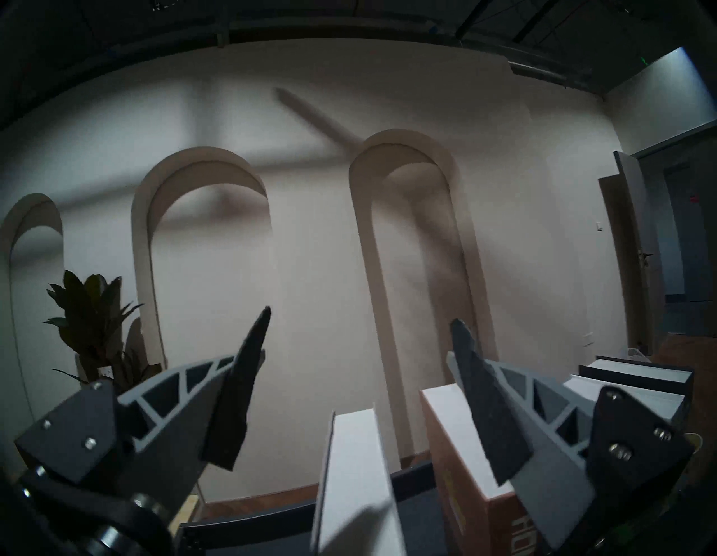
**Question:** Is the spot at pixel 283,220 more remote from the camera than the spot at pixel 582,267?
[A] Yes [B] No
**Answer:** [B] No

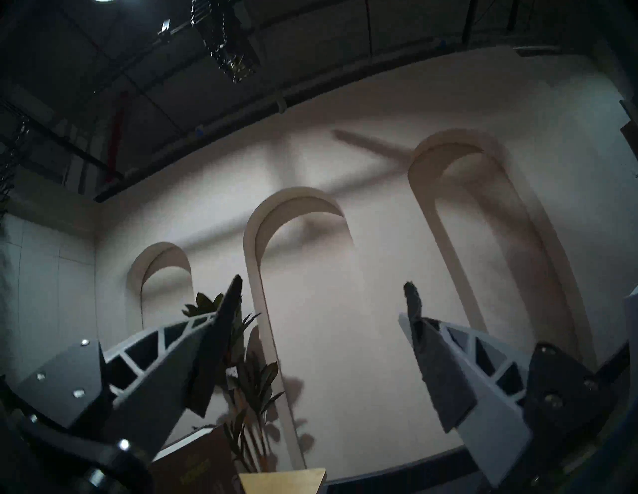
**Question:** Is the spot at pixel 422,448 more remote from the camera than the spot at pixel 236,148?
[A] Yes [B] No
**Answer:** [B] No

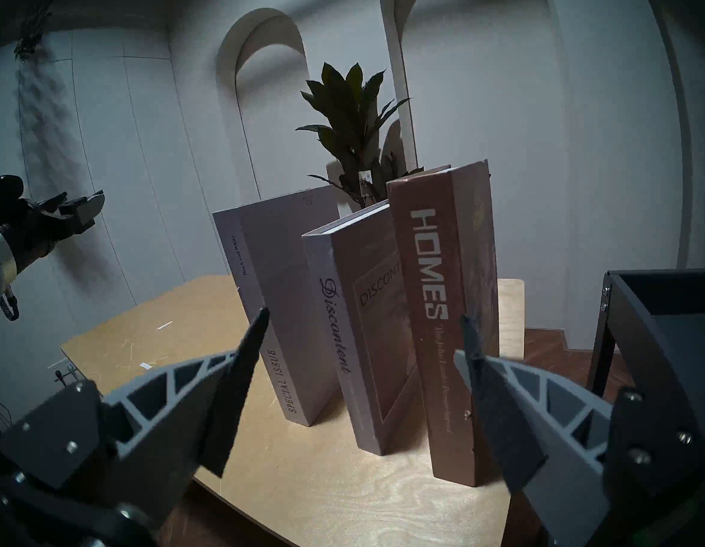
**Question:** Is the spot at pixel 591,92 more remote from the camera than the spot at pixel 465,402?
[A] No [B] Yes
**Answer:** [B] Yes

